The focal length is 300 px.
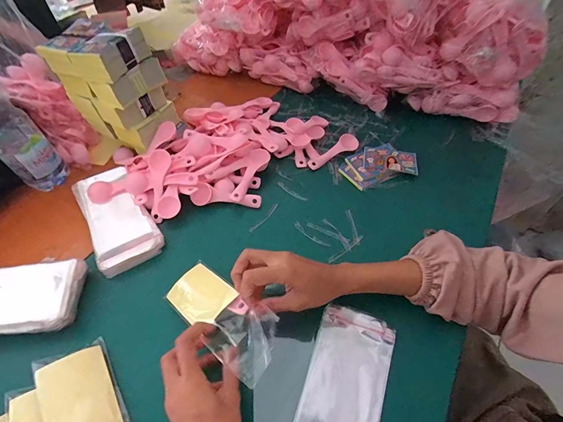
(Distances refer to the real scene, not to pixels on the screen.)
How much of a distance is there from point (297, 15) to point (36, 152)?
52.6 cm

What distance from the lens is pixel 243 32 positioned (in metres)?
0.63

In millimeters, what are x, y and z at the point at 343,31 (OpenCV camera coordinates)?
(125, -361, 601)

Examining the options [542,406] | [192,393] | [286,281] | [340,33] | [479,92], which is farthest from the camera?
[340,33]

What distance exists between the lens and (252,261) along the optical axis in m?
0.34

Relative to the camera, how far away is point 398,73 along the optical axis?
1.790ft

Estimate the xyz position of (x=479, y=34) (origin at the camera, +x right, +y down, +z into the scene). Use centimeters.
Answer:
(29.4, -26.2, 44.4)

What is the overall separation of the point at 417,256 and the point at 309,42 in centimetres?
49.7

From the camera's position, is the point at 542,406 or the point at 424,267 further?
the point at 542,406

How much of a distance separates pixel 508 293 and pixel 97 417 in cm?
43.8

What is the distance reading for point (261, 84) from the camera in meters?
0.72

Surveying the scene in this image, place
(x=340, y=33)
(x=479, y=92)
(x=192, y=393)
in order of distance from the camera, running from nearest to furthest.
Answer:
1. (x=192, y=393)
2. (x=479, y=92)
3. (x=340, y=33)

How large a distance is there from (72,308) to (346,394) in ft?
1.09

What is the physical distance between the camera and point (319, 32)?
1.987ft

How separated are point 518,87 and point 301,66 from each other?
40.2 cm

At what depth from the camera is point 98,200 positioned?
0.47 m

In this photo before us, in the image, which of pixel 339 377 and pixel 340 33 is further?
pixel 340 33

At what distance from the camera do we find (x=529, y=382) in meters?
0.45

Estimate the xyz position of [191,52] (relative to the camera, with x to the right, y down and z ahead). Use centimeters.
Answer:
(-21.7, -38.2, 72.0)

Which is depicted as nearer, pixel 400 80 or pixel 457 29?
pixel 457 29

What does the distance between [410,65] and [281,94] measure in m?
0.28

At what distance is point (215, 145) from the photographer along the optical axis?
510 mm

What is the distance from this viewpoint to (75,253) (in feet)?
1.52
